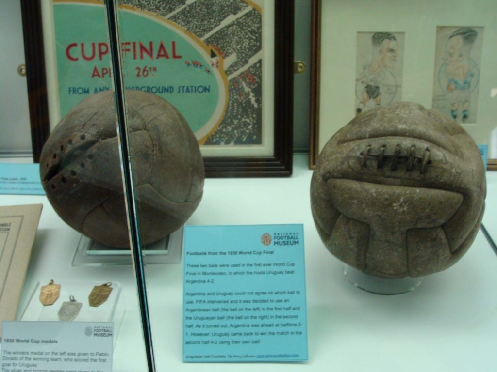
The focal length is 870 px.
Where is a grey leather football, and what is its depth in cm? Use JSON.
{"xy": [398, 191], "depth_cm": 103.2}
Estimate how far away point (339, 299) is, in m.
1.148
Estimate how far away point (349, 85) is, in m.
1.414
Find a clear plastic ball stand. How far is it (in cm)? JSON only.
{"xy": [380, 283], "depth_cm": 117.2}
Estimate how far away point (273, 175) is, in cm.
147.4
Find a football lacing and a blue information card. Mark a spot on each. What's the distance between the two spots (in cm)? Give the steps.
Football lacing: at (397, 158), depth: about 104.5 cm
Blue information card: at (244, 293), depth: about 103.5 cm
Difference across the image: about 24.4 cm
Depth difference = 104.5 - 103.5 = 1.0 cm
Straight-line distance = sqrt(difference across the image^2 + depth difference^2) = sqrt(24.4^2 + 1.0^2) = 24.4 cm
